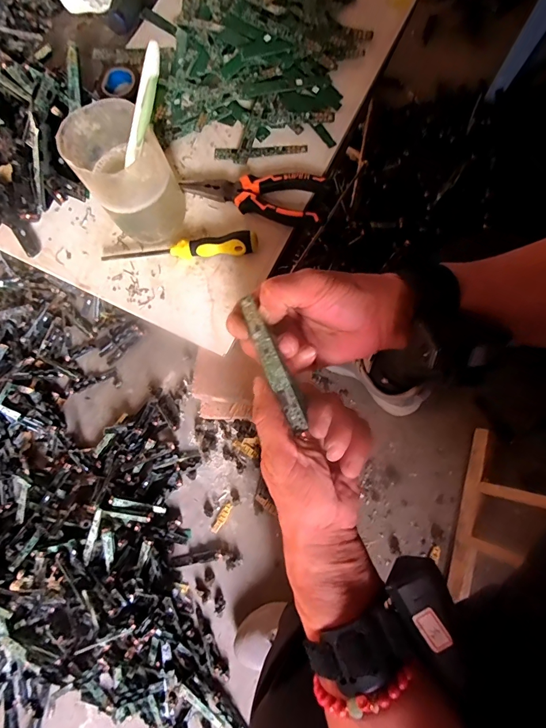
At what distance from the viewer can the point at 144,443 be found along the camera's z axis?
0.772 meters

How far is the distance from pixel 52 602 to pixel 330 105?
86.9 centimetres

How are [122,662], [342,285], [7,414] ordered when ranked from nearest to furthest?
[342,285], [122,662], [7,414]

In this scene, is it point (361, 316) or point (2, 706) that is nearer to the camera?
point (361, 316)

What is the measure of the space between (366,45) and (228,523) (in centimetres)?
74.7

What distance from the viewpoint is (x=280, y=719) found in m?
0.291

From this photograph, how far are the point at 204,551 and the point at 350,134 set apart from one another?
0.700 meters

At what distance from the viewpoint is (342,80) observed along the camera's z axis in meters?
0.424

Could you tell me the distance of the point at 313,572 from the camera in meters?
0.244

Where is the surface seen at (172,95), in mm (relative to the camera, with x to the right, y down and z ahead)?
(-113, -301, 430)

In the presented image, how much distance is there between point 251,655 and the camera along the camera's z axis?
2.090 ft

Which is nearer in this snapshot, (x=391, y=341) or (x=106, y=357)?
(x=391, y=341)

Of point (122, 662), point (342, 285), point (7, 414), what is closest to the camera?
point (342, 285)

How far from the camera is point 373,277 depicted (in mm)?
289

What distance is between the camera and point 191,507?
74.1 cm

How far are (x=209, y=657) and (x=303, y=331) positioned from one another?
663 mm

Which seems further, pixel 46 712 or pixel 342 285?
pixel 46 712

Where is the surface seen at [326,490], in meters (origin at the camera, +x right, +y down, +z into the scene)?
(0.035, 0.082, 0.249)

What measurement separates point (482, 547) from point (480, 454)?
153 mm

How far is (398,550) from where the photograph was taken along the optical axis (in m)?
0.697

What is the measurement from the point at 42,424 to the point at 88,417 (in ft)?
0.277

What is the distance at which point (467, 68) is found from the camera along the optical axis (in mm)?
873

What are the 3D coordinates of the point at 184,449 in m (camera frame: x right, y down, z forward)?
(-0.179, 0.172, 0.769)
